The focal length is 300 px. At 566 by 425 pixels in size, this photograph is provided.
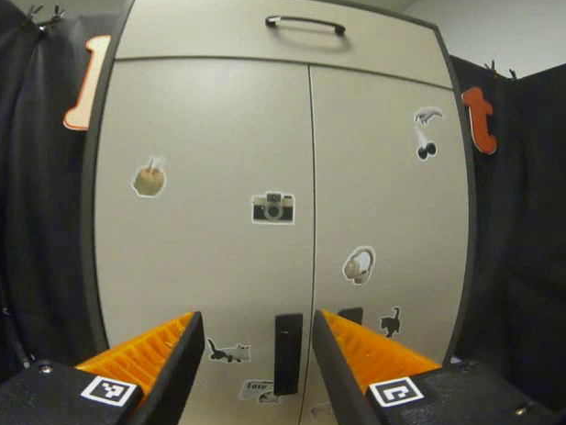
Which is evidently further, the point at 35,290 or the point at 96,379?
the point at 35,290

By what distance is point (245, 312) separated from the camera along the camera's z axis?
0.930 ft

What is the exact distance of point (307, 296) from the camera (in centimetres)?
29.9

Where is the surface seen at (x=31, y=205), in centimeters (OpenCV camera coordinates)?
(-58.7, -0.1, 50.4)

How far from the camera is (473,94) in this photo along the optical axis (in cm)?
69.6

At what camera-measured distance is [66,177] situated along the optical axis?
0.543m

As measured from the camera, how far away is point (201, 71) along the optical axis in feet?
0.928

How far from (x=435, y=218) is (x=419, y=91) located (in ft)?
0.630

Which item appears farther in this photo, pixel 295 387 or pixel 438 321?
pixel 438 321

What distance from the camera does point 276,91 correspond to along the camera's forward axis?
11.73 inches

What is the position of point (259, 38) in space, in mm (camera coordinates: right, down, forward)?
(-25, -243, 302)

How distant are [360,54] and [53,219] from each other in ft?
2.390

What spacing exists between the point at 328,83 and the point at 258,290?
0.275 meters

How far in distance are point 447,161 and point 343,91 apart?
171mm

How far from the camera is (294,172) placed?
297mm

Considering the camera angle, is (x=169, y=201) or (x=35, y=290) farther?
(x=35, y=290)

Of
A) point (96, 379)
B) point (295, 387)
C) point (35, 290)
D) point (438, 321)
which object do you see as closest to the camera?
point (96, 379)

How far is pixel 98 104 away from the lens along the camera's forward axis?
0.256 metres

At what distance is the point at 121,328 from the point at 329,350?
9.68 inches

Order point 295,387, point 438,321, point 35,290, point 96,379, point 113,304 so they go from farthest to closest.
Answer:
point 35,290 > point 438,321 > point 295,387 > point 113,304 > point 96,379

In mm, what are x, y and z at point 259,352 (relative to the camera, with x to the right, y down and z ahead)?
(-22, 173, 287)

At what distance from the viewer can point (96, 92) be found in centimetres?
25.6

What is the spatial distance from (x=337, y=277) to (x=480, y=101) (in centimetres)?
82.3
